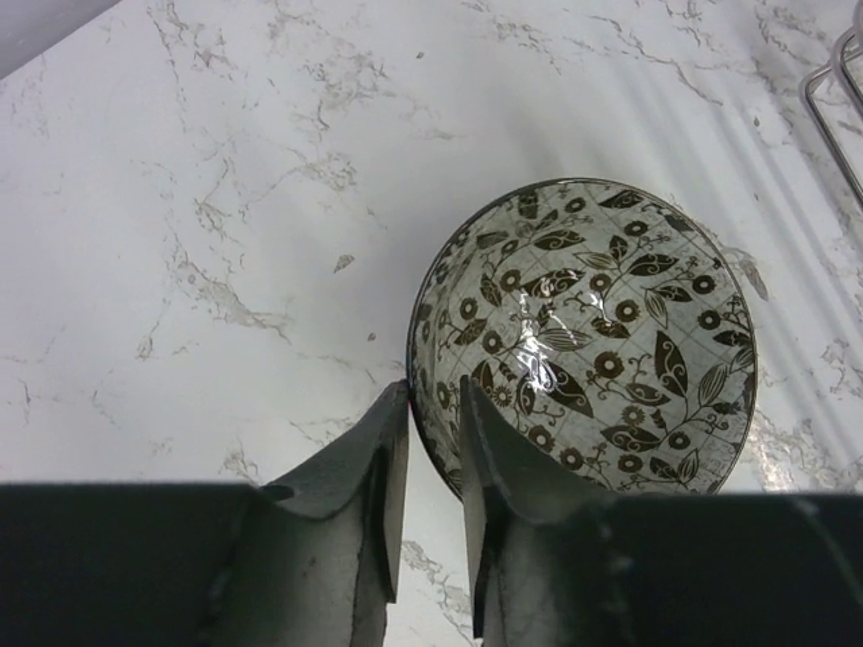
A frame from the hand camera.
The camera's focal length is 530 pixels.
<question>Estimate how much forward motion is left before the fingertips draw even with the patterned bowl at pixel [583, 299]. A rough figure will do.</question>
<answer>5 centimetres more.</answer>
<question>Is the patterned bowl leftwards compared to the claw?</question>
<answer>no</answer>
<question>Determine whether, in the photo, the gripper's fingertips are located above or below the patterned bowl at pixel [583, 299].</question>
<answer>In the photo, the gripper's fingertips are below the patterned bowl at pixel [583, 299].</answer>
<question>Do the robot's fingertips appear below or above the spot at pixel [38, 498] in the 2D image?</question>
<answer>In the 2D image, the robot's fingertips are above the spot at pixel [38, 498].</answer>
